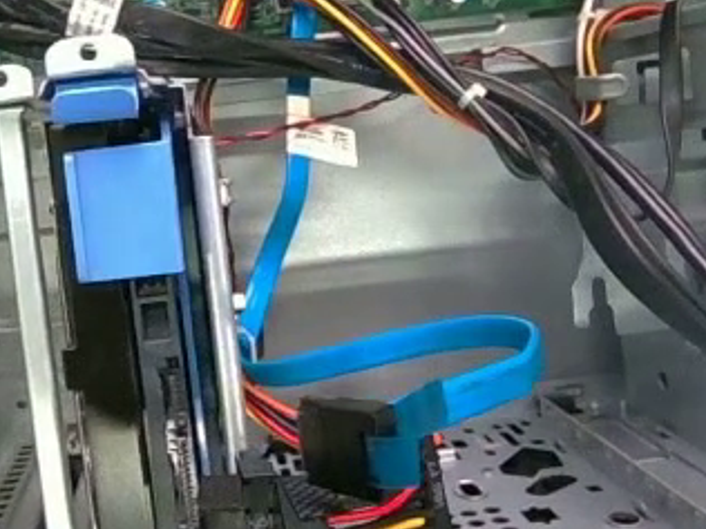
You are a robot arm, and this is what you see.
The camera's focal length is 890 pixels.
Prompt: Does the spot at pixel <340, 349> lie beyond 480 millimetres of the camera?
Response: No.

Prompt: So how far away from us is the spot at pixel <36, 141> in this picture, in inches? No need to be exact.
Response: 7 inches.

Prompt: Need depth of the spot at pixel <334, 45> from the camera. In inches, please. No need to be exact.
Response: 11 inches.

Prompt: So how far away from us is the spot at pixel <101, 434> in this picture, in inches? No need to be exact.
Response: 7 inches.

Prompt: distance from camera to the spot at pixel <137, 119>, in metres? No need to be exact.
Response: 0.18 metres.

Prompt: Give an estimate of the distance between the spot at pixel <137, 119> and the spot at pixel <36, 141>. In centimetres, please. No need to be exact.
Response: 2 centimetres.

